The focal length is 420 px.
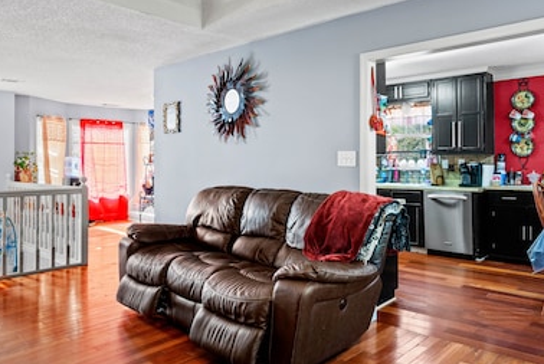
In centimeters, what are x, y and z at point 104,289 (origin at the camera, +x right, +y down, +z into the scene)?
(-154, 99, 399)

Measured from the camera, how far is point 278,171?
4.06 m

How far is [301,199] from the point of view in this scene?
3206 millimetres

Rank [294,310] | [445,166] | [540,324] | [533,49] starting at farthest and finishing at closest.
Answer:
1. [445,166]
2. [533,49]
3. [540,324]
4. [294,310]

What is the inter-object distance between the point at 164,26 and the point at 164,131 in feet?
6.17

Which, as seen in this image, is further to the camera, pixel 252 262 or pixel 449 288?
pixel 449 288

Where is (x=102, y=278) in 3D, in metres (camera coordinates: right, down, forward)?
(-1.71, 0.97, 4.39)

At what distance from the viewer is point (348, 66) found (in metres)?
3.45

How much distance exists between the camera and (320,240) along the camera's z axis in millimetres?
2878

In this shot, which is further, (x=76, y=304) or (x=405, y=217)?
(x=76, y=304)

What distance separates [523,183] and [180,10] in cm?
463

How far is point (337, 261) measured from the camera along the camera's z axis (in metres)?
2.62

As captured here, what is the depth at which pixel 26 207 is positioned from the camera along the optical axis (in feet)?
16.3

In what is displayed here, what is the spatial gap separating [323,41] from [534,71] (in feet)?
10.7

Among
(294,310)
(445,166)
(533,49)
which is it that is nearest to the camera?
(294,310)

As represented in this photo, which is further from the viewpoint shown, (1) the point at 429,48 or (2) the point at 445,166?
(2) the point at 445,166

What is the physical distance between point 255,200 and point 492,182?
11.5 feet

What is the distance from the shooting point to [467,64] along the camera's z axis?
513 cm

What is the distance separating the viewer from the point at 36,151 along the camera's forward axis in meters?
8.17

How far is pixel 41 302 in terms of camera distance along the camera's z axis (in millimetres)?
3642

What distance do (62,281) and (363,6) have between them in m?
3.81

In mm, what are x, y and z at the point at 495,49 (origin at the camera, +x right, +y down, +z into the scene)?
(2462, -1455, 4421)

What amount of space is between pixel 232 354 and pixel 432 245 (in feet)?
12.0
